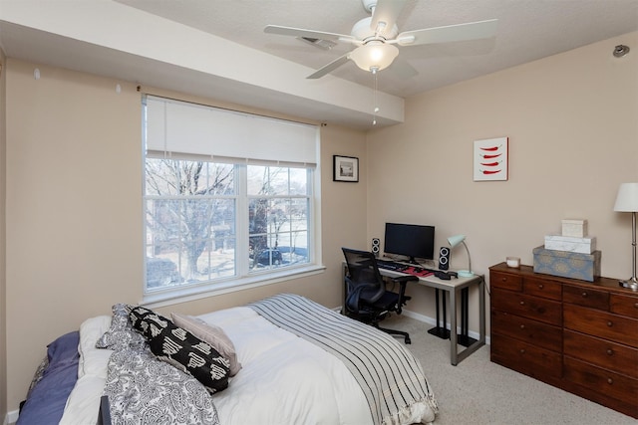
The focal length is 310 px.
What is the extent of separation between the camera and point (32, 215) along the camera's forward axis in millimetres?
2105

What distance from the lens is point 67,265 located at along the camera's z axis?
223 cm

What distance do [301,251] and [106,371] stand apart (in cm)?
241

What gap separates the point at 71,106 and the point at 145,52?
2.44 feet

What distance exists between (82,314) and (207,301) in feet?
3.02

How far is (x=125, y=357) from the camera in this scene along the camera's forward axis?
1.44 meters

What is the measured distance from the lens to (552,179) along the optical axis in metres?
2.70

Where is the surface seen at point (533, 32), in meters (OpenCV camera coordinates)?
(1.57, -1.32, 2.26)

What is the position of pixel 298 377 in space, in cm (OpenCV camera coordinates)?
(-11, 87, 162)

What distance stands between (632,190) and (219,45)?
10.2 ft

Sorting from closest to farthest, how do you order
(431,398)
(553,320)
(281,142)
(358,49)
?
1. (358,49)
2. (431,398)
3. (553,320)
4. (281,142)

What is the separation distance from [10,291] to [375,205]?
357 centimetres

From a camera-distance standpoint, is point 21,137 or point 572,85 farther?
point 572,85

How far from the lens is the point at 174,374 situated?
1.39 m

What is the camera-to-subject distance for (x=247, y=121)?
3104 millimetres

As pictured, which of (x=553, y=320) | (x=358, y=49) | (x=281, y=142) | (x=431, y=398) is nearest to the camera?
(x=358, y=49)

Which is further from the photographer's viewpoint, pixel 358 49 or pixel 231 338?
pixel 231 338

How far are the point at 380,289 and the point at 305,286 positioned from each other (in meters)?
0.94

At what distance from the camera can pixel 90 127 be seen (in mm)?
2297

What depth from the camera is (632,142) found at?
2314 mm

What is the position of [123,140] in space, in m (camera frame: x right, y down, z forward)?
(-1.54, -0.57, 2.43)

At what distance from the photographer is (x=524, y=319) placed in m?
2.55

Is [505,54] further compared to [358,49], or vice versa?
[505,54]
